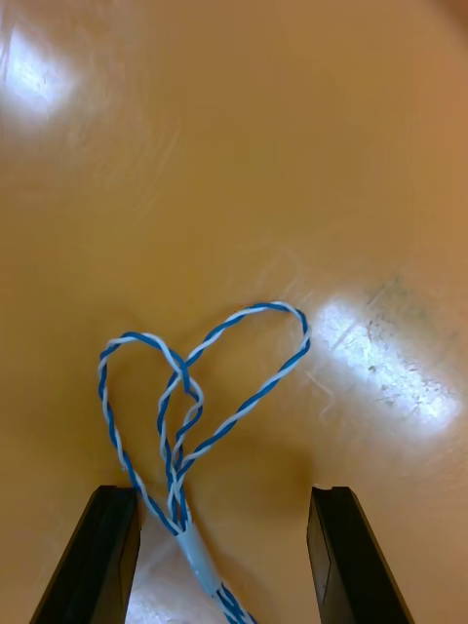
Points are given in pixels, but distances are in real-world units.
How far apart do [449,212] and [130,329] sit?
0.09 metres

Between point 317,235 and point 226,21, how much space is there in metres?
0.06

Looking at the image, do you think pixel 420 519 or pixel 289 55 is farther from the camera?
pixel 420 519

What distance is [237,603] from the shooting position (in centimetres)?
11.2

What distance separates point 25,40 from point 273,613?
0.17 m

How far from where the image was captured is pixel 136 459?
105 millimetres

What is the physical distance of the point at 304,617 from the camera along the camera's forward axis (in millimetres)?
118

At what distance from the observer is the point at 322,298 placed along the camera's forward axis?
4.12 inches

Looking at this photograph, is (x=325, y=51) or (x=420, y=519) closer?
(x=325, y=51)

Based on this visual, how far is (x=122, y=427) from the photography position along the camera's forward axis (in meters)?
0.10

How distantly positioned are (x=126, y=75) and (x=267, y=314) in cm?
6.9

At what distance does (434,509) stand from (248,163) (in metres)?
0.12

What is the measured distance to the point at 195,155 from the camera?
96 millimetres

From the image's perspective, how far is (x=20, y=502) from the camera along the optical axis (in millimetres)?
102

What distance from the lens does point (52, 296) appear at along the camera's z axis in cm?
9.6

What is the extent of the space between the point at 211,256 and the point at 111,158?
34mm

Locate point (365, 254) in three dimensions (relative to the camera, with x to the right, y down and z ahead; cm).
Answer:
(3.8, -1.5, 10.4)

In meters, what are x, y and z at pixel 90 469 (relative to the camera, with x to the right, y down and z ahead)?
(-0.037, 0.043, 0.103)

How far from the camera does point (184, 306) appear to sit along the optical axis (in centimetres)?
10.1

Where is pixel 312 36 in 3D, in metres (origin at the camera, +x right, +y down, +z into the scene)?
(0.022, -0.069, 0.096)

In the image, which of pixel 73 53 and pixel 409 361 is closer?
pixel 73 53
